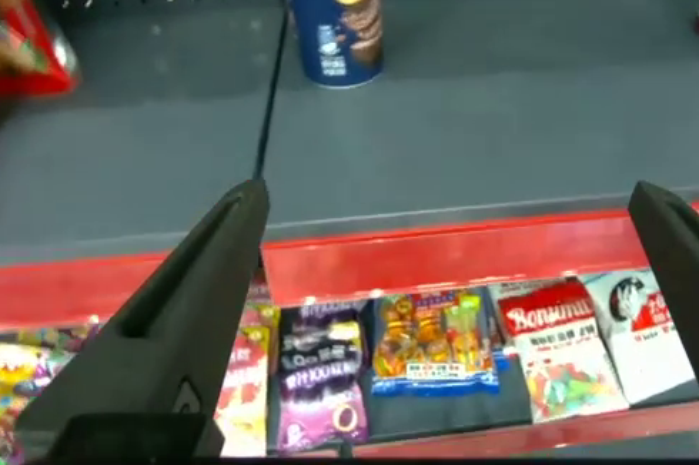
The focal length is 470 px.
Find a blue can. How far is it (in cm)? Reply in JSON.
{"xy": [328, 16], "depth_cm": 31.1}
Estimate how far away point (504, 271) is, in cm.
27.5
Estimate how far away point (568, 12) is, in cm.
42.0
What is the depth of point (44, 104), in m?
0.35
